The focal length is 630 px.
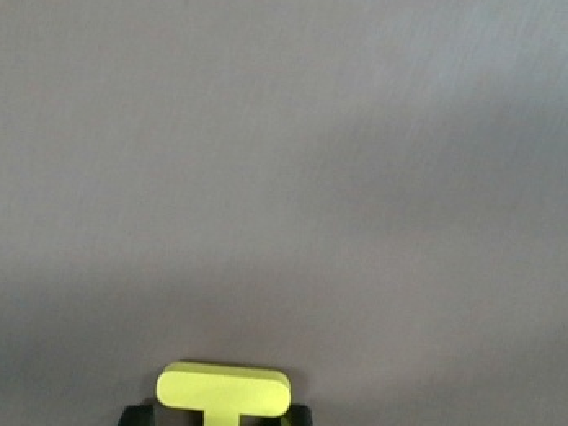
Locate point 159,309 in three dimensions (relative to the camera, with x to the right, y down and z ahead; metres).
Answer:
(-0.031, 0.024, 0.156)

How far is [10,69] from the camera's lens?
15.2 cm

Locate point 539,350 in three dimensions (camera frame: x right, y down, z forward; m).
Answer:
(0.062, 0.033, 0.156)

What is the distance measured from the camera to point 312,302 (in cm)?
15.6

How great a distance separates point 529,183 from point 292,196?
5.7 cm

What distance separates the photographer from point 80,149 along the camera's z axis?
0.154 meters

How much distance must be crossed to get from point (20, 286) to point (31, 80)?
51 mm

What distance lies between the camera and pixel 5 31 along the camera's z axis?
0.152m

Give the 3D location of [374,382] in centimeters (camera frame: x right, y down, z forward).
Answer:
(2.2, 4.2, 15.7)

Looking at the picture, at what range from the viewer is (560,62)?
15.1cm

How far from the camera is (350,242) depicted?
0.507ft

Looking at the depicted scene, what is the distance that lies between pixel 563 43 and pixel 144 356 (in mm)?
127

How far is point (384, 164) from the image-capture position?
153 millimetres

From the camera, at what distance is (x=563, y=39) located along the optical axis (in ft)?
0.495

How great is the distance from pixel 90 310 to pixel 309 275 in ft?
0.182

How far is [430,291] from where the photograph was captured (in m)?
0.155

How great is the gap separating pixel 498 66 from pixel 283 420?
0.098 m

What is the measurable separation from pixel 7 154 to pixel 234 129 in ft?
0.187
